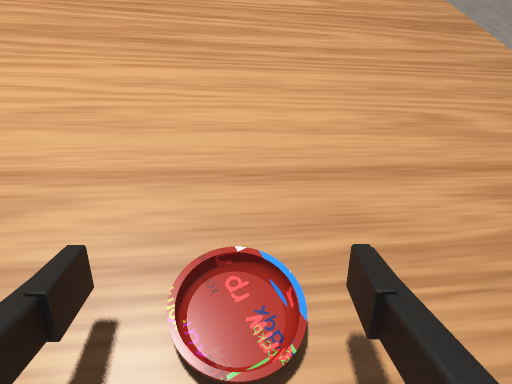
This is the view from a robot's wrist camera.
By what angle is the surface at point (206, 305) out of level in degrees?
0
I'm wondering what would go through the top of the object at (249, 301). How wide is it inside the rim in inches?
2
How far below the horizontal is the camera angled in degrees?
47
